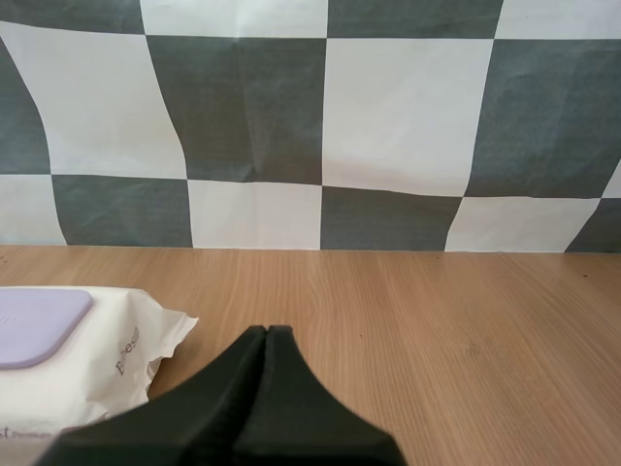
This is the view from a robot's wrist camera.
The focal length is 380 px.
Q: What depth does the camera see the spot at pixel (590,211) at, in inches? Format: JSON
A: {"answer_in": 16.9}
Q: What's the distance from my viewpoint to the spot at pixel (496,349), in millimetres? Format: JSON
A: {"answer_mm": 320}
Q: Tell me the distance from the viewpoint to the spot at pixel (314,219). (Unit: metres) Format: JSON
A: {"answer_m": 0.446}
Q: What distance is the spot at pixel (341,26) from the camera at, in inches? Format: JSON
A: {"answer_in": 12.7}
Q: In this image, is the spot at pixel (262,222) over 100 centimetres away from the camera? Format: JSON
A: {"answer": false}
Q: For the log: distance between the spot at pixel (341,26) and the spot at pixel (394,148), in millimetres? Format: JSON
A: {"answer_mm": 126}
